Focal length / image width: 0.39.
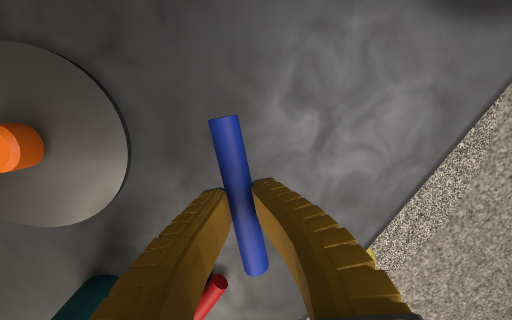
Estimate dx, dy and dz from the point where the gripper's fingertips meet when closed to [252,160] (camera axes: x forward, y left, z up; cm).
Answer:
(6.7, -0.7, 3.2)

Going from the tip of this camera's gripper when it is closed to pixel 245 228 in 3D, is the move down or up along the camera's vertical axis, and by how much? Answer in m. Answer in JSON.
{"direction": "down", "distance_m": 0.020}

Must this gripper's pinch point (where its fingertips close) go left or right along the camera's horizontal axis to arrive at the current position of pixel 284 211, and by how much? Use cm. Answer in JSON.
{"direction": "right", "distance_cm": 2.6}

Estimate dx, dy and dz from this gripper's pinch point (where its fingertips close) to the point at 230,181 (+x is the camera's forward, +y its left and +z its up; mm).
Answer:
(-11, 7, 17)

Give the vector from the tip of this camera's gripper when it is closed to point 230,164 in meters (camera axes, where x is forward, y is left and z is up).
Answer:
(-0.015, 0.007, 0.029)

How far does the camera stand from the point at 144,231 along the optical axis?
24.3 cm

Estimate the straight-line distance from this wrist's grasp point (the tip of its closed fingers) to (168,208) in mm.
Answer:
117

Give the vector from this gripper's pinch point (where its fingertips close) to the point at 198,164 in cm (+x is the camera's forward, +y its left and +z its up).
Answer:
(6.4, 5.1, 2.8)

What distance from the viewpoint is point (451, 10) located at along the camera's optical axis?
20.9 cm

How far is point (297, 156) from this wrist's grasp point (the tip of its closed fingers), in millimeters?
97

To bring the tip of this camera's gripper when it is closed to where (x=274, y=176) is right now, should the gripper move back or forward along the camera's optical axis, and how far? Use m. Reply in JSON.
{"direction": "forward", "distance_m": 0.073}

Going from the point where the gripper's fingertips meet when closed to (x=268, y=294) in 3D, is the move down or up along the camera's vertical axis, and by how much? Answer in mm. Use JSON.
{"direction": "down", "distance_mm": 143}

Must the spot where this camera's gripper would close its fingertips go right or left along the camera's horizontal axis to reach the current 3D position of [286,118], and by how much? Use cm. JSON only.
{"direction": "right", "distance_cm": 4.4}

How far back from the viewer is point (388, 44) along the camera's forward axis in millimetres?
213

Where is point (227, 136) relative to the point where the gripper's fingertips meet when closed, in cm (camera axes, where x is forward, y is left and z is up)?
(-2.0, 0.8, 4.9)

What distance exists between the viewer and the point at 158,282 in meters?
0.078

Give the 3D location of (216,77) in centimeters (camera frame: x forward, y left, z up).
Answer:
(20.9, 3.9, 8.2)

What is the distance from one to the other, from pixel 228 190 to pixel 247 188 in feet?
0.047

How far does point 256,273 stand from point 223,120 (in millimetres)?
125
